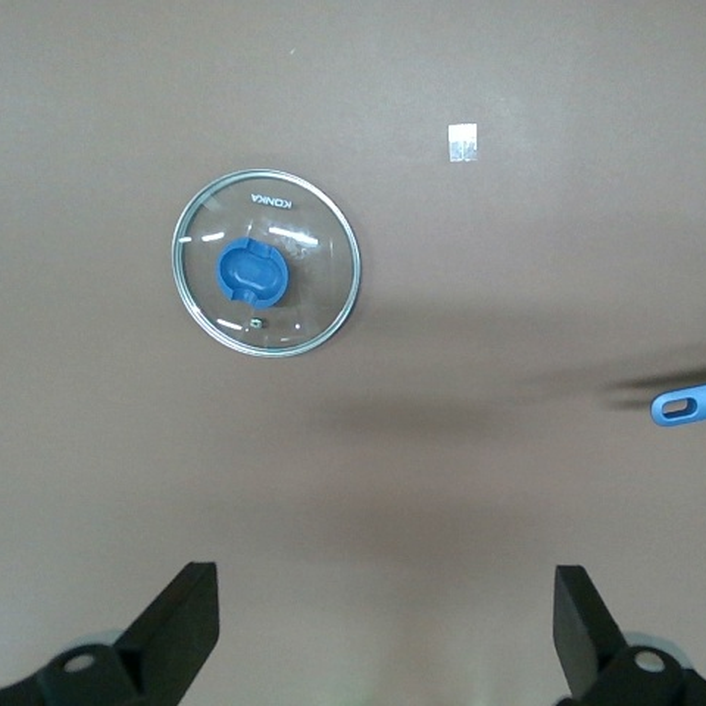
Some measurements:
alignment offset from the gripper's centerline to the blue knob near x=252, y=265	Left by 14 centimeters, up by 11 centimeters
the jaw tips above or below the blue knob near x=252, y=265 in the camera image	Below
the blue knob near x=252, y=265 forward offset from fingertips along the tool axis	34 centimeters
